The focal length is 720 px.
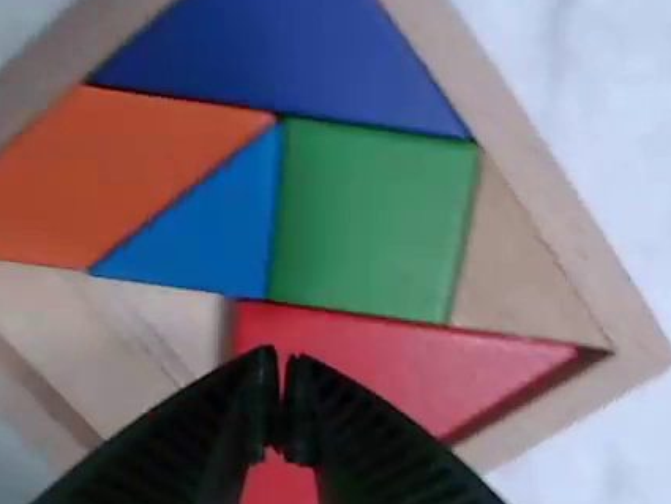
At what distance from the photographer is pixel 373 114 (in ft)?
0.45

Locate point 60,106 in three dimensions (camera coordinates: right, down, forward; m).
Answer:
(-0.053, -0.028, 0.135)

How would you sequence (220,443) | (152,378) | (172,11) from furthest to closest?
(152,378), (172,11), (220,443)

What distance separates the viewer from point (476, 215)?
14.6cm

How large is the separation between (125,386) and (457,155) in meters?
0.09

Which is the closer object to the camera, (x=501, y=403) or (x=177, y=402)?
(x=177, y=402)

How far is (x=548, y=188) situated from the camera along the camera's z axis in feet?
0.47

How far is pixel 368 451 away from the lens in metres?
0.10

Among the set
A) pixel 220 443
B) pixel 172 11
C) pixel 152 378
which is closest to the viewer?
pixel 220 443

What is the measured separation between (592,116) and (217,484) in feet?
0.32

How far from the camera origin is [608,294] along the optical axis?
0.503 feet

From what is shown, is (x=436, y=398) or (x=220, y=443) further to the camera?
(x=436, y=398)

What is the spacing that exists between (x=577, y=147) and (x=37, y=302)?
4.56 inches

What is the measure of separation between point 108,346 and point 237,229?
42mm

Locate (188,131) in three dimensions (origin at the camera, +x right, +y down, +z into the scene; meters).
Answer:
(-0.028, -0.023, 0.137)

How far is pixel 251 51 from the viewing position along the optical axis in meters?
0.13

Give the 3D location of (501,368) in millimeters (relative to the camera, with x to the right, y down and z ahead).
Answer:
(36, 25, 159)

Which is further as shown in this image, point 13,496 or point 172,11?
point 13,496

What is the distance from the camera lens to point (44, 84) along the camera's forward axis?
134 mm

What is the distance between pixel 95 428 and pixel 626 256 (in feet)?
0.40

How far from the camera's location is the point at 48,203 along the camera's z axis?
0.14 metres

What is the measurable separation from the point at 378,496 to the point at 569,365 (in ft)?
0.27

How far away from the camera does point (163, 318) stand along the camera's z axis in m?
0.15
